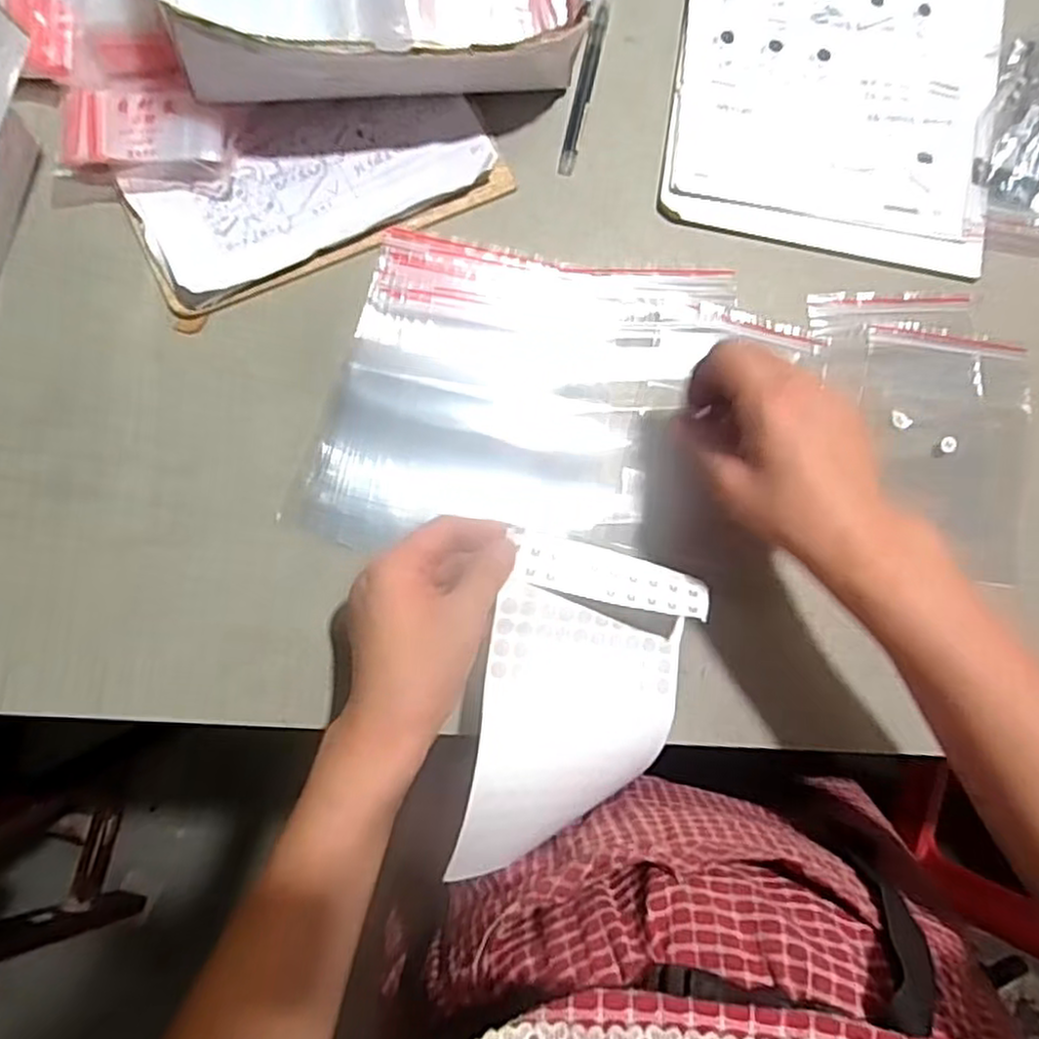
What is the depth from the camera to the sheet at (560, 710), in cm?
41.4
